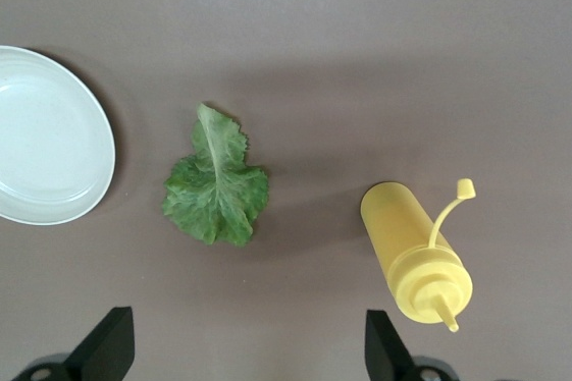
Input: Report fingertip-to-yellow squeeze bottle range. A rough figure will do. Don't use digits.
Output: Nineteen centimetres
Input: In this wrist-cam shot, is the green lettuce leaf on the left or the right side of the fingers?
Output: Left
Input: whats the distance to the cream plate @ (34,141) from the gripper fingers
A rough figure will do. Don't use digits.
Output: Forty centimetres
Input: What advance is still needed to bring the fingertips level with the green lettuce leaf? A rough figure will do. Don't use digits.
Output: Twenty-nine centimetres
